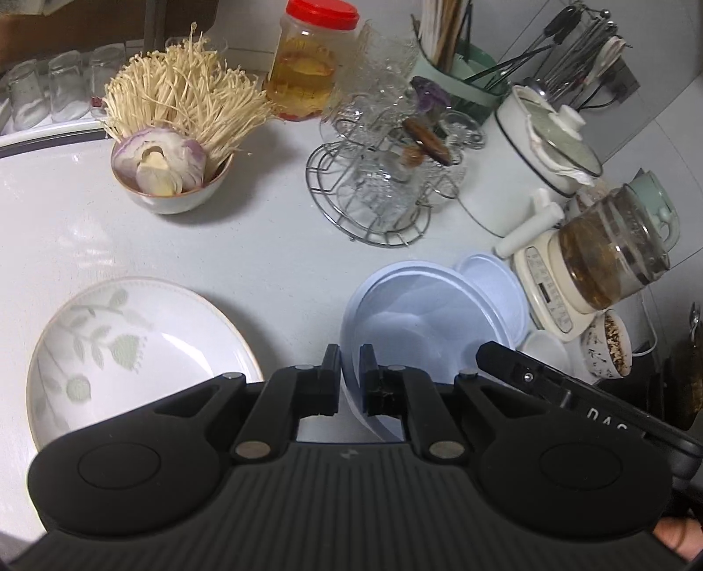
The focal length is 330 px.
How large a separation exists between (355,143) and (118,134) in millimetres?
237

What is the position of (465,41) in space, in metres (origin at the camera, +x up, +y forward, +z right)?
(0.348, 0.377, 0.171)

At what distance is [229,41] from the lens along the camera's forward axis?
0.36 metres

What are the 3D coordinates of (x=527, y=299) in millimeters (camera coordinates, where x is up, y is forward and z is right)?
(-34, 414, 249)

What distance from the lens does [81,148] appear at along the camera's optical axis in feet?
0.89

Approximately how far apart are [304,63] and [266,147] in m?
0.12

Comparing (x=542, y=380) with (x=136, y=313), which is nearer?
(x=542, y=380)

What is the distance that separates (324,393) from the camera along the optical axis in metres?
0.10

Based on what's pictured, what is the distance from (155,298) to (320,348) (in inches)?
5.94

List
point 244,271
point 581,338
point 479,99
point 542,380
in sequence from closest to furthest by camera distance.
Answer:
point 542,380
point 244,271
point 479,99
point 581,338

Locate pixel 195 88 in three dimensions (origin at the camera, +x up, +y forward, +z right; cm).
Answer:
(16.8, 23.6, -13.9)

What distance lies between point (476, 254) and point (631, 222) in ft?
0.78

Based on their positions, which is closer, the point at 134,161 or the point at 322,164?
the point at 134,161

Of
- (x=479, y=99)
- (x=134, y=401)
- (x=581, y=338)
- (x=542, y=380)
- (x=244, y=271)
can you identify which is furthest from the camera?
(x=581, y=338)

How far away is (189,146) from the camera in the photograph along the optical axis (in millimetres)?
216

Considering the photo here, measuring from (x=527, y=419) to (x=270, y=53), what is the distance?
1.741ft

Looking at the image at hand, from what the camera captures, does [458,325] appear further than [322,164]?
No

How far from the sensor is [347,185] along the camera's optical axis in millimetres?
332

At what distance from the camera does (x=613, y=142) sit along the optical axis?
691 millimetres

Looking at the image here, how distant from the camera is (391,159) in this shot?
0.29 metres

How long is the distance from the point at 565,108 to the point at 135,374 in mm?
564

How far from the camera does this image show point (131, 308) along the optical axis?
8.12 inches

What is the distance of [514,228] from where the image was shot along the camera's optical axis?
0.44 m
